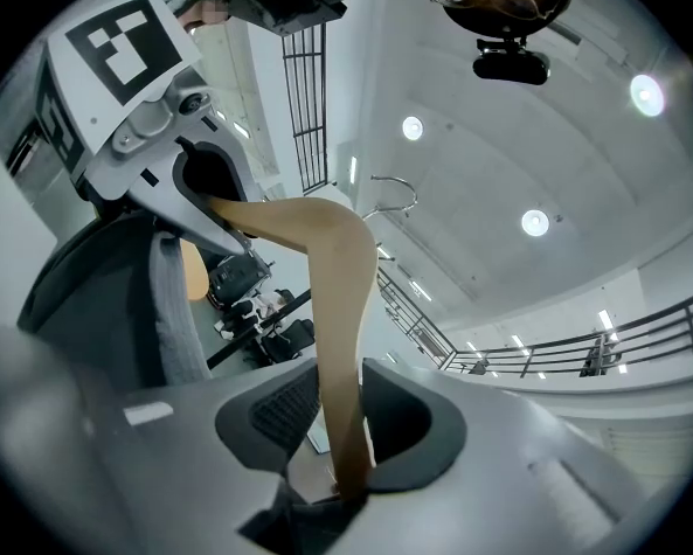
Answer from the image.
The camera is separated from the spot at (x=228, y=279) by 2639 millimetres.
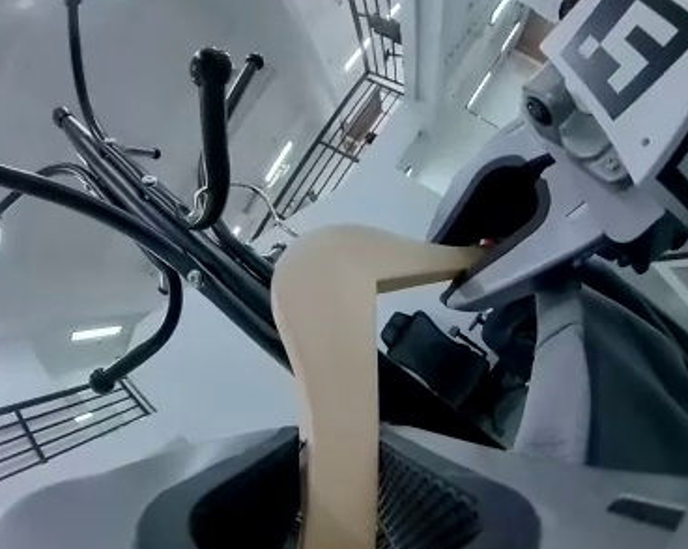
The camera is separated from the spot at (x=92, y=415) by 2471 millimetres.
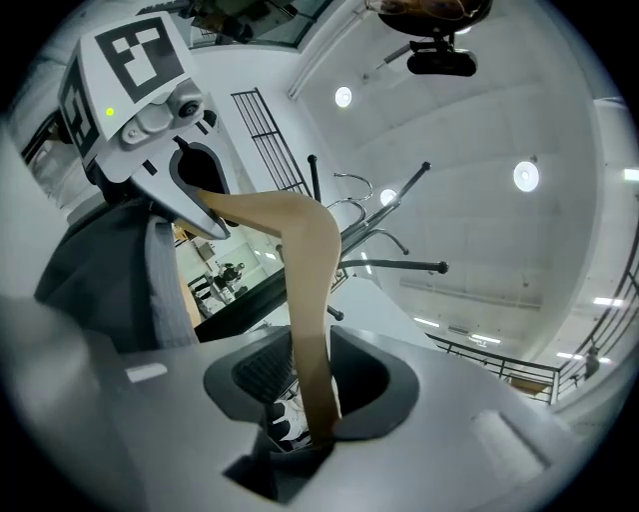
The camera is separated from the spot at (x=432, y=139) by 2516 millimetres.
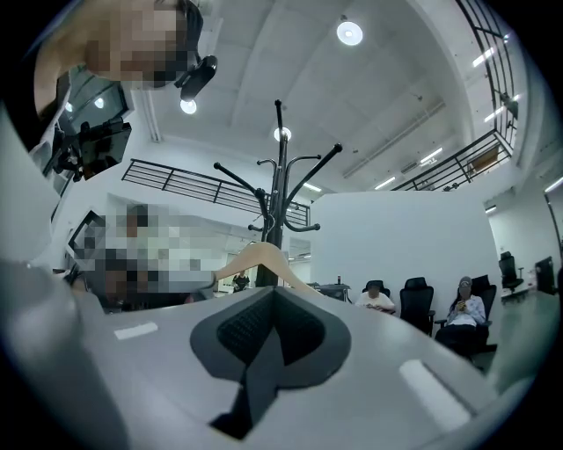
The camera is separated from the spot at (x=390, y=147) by 3723 millimetres.
